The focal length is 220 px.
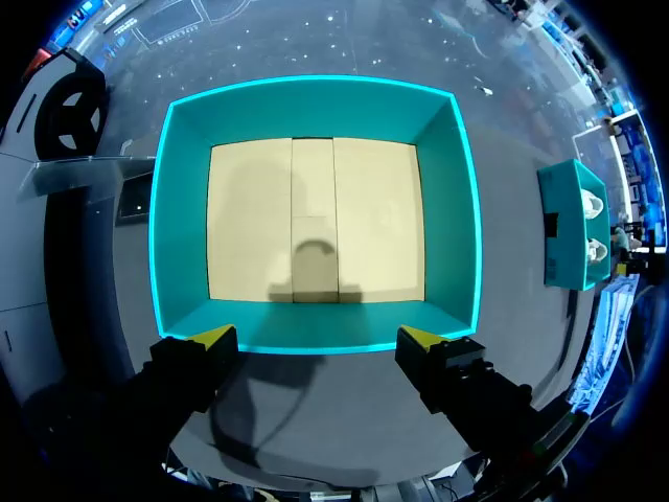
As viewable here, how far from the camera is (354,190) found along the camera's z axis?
33.1cm

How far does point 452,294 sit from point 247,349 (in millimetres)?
256

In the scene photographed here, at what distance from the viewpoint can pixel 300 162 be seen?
1.071ft

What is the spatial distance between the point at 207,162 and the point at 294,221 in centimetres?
18.5

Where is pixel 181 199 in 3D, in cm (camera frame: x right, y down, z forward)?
(-19.7, -6.9, 24.7)

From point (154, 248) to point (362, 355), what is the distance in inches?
13.54

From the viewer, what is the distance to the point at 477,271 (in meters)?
0.204

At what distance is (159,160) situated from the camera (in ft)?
0.625

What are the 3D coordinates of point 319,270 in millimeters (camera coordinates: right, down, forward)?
(-11, 30, 330)

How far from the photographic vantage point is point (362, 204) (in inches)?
13.05

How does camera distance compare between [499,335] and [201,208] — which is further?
[499,335]

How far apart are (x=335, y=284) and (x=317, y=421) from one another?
28.9 cm

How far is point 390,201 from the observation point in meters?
0.333

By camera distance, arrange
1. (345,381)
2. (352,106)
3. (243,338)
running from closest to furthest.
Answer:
1. (243,338)
2. (352,106)
3. (345,381)

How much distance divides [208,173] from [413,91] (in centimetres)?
33.4

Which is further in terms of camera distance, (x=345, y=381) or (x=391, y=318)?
(x=345, y=381)

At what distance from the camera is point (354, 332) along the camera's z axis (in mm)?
232

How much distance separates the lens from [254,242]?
327 mm

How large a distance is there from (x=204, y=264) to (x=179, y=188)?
0.427ft

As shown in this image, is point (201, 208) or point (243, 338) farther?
point (201, 208)

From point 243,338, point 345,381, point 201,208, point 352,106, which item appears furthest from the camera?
point 345,381

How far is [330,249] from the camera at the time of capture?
0.331 metres

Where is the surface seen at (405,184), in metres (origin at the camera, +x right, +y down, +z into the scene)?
(0.127, -0.107, 0.334)
